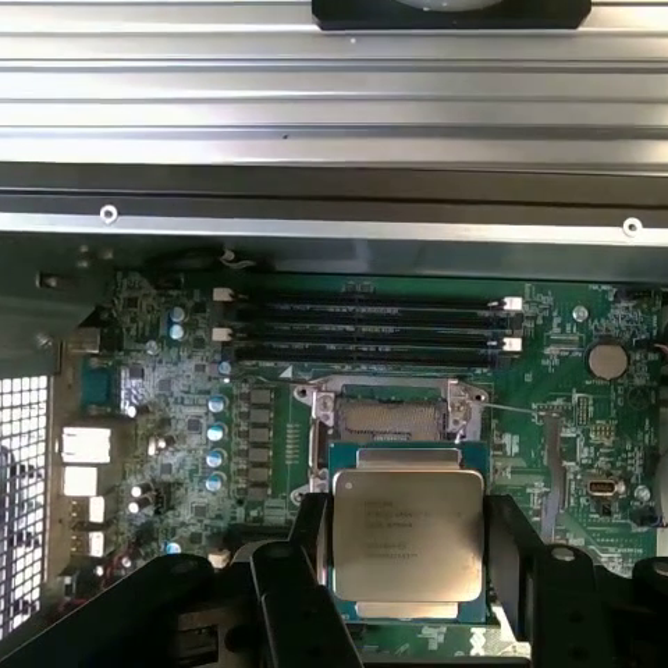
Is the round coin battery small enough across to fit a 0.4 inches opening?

no

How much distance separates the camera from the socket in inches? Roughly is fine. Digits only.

11

